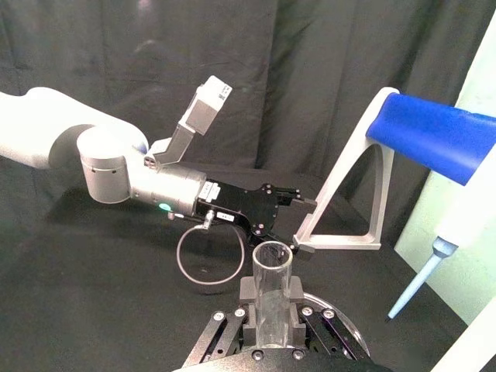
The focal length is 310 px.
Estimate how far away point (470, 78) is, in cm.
76.1
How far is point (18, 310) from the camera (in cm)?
32.2
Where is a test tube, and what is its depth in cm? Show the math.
Pixel: (273, 256)
Opposite edges: (256, 294), (289, 294)
Span in pixels = 289 - 256 = 33 px
Physical span ≈ 1.8 cm
Distance = focal length * physical span / span in pixels = 310 * 1.8 / 33 = 16.9 cm
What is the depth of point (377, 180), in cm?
51.0
